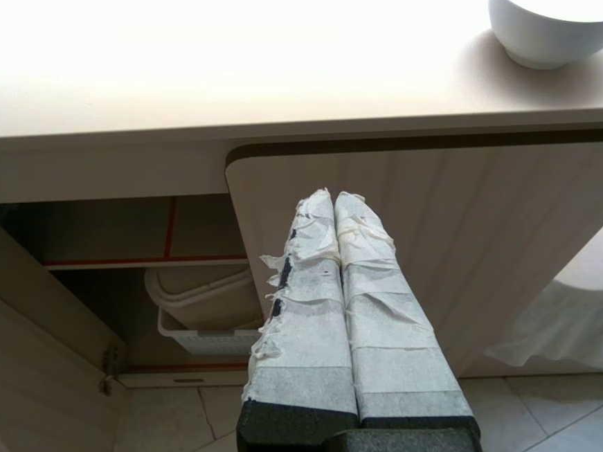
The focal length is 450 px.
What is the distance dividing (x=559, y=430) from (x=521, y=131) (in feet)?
3.170

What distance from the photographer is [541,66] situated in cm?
38.0

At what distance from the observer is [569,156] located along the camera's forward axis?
41.0 cm

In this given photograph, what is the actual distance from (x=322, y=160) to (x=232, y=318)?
2.097 ft

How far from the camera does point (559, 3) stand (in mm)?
401

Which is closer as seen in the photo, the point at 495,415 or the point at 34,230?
the point at 34,230

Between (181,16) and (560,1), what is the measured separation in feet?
1.170

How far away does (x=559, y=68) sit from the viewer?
0.396 m

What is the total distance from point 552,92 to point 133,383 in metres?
1.062

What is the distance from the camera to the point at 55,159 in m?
0.404

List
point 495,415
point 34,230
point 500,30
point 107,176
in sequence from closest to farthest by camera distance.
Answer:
point 500,30, point 107,176, point 34,230, point 495,415

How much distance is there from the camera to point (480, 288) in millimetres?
642

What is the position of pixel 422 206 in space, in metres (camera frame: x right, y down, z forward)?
(0.125, -0.020, 0.468)

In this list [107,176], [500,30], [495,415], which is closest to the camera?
[500,30]

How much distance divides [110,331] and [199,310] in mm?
280

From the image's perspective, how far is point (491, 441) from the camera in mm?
1046

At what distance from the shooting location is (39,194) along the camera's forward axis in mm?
456

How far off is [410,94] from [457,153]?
6.7 cm

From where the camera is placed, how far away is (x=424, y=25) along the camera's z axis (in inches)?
17.44

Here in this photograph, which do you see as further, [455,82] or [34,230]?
[34,230]

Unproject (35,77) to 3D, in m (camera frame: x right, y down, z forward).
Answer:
(-0.245, -0.137, 0.413)

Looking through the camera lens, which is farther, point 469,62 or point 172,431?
point 172,431

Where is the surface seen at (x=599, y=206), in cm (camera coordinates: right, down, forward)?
(31.7, -2.1, 48.0)
